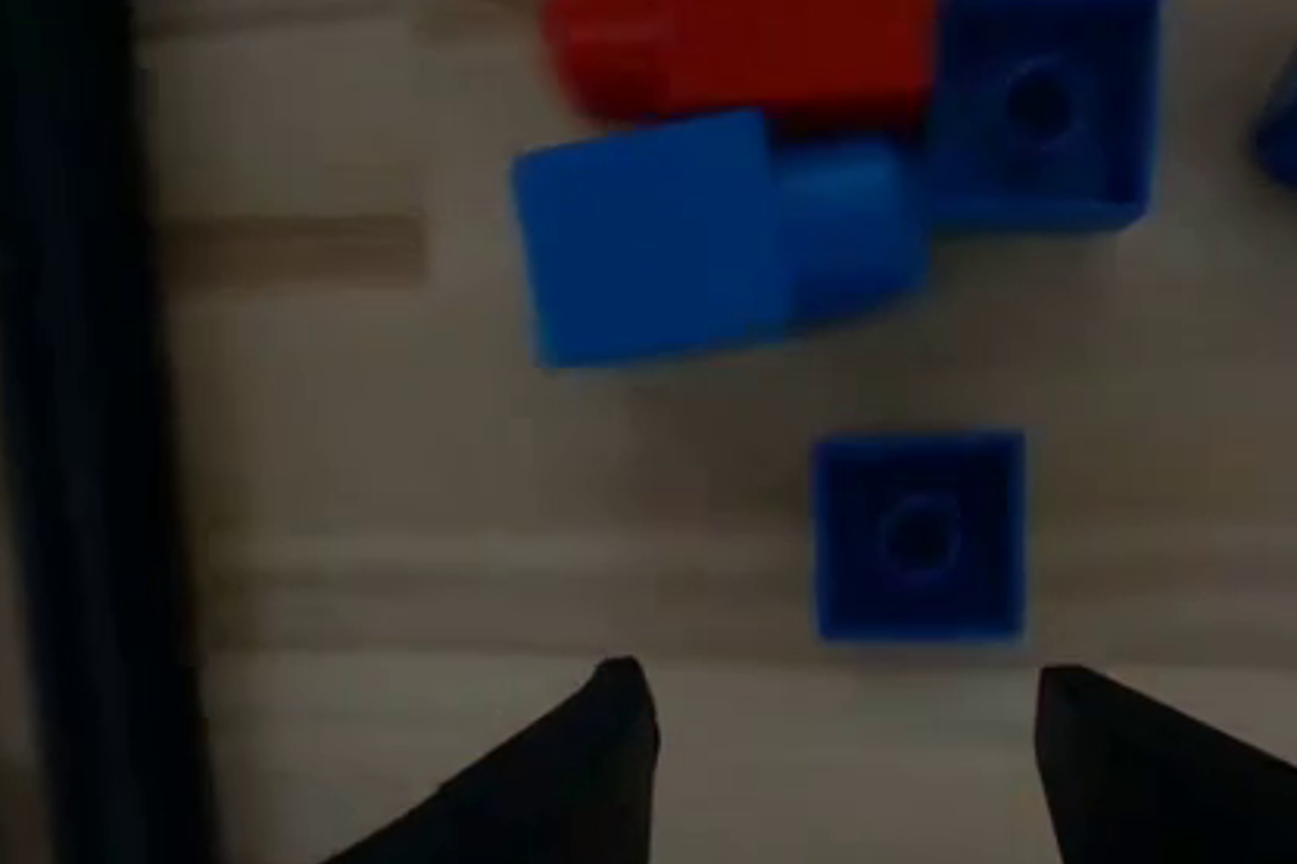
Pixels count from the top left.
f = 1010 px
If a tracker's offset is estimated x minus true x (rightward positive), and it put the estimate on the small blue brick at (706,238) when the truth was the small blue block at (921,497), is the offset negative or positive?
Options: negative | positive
negative
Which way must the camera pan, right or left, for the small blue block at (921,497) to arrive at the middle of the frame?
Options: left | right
right
